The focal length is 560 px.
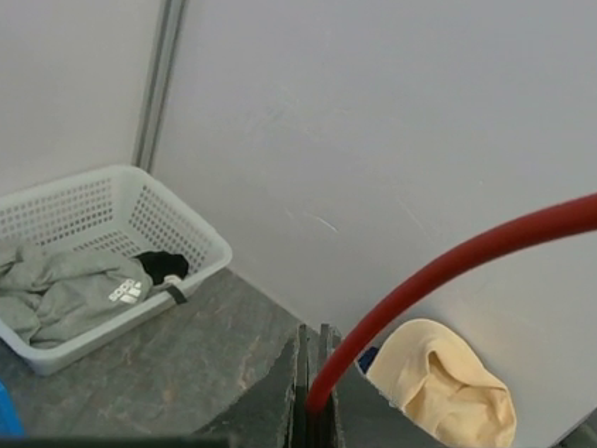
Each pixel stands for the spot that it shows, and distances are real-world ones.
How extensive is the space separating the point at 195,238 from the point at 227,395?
255 millimetres

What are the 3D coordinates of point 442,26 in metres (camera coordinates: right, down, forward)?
(0.178, -0.245, 0.697)

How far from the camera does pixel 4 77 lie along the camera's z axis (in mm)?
705

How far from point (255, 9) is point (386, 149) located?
0.275 metres

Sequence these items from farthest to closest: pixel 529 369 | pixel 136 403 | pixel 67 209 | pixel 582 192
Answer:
pixel 67 209, pixel 529 369, pixel 136 403, pixel 582 192

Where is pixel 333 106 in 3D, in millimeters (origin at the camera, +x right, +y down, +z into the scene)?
(51, -168, 814)

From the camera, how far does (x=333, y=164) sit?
851 millimetres

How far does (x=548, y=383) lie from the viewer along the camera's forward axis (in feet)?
2.633

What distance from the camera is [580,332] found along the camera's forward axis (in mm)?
748

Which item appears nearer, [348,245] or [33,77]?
[33,77]

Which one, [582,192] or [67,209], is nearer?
[582,192]

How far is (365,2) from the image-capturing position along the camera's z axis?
28.88 inches

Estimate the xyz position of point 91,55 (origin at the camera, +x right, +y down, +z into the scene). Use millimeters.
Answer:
(-291, -235, 806)

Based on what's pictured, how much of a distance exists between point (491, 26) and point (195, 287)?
21.37 inches

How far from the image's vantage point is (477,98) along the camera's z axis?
2.318 ft

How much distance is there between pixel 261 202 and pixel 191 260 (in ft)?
0.501

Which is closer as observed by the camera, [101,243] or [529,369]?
[529,369]

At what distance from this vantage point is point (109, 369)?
0.758 meters

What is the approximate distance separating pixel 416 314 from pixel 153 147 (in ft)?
1.803

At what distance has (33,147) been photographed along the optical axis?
80.9cm

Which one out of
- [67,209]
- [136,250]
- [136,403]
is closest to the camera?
[136,403]

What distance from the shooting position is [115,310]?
731 millimetres

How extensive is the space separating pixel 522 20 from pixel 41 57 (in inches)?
23.48
